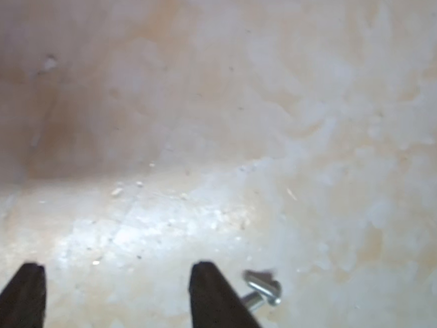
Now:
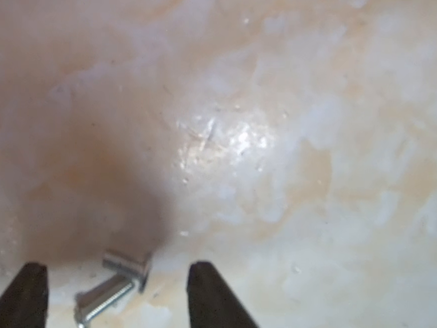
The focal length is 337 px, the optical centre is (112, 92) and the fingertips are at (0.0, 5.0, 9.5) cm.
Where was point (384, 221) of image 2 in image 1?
[409, 281]
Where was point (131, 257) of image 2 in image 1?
[265, 282]
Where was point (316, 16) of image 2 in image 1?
[382, 151]
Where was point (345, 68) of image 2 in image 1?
[394, 183]
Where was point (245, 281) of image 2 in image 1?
[326, 309]
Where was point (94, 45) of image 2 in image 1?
[265, 146]
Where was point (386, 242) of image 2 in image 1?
[409, 295]
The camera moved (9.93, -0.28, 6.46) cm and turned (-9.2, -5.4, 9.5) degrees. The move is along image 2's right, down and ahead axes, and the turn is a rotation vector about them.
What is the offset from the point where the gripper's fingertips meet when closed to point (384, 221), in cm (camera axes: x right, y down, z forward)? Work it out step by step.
Match in image 1: (409, 281)
Lens distortion: small
Without the rotation = (409, 281) rotated by (9.2, 5.4, -9.5) degrees = (473, 176)
Disparity in x = 473 - 384 = 89 px
Pixels from centre = 473 - 112 = 361 px
Depth = (focal length × move right - pixels from centre × move ahead) / disparity = (337 × 9.93 - 361 × 6.46) / 89 = (3346.41 - 2332.06) / 89 = 1014.35 / 89 = 11.4 cm
Right of the camera ≈ 9.2 cm
Down from the camera ≈ 4.1 cm
Offset = (right, down, depth) - fingertips = (9.2, 4.1, 11.4) - (0.0, 5.0, 9.5) = (9.2, -0.9, 1.9) cm
Would closing now pinch that exact spot? no
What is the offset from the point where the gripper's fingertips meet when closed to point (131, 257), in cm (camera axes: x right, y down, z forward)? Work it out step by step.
Match in image 1: (265, 282)
Lens distortion: small
Without the rotation = (265, 282) rotated by (9.2, 5.4, -9.5) degrees = (318, 195)
Disparity in x = 318 - 131 = 187 px
Pixels from centre = 318 - 112 = 206 px
Depth = (focal length × move right - pixels from centre × move ahead) / disparity = (337 × 9.93 - 206 × 6.46) / 187 = (3346.41 - 1330.76) / 187 = 2015.65 / 187 = 10.8 cm
Right of the camera ≈ 0.6 cm
Down from the camera ≈ 4.9 cm
Offset = (right, down, depth) - fingertips = (0.6, 4.9, 10.8) - (0.0, 5.0, 9.5) = (0.6, -0.1, 1.3) cm
Would closing now pinch that exact spot? maybe
